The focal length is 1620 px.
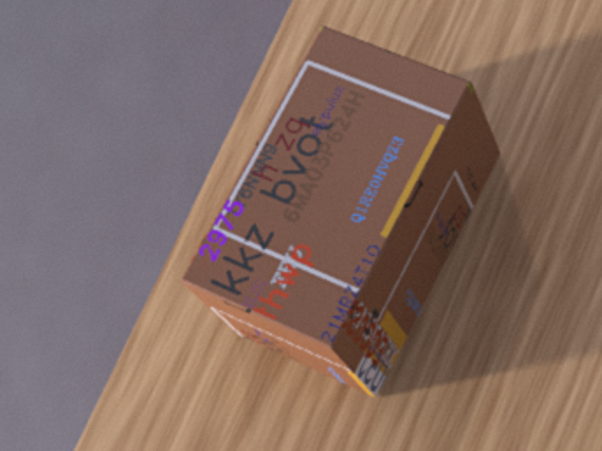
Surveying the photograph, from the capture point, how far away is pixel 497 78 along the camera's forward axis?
1.942ft

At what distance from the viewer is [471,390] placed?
55.3 cm

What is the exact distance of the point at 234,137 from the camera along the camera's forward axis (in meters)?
0.61

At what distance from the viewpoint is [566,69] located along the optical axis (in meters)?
0.59

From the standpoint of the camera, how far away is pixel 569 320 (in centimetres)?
55.2

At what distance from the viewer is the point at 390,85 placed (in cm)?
53.3

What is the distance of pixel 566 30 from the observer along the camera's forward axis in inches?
23.28

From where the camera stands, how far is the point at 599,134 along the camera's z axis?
57.3 cm

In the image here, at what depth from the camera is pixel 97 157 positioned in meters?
1.44
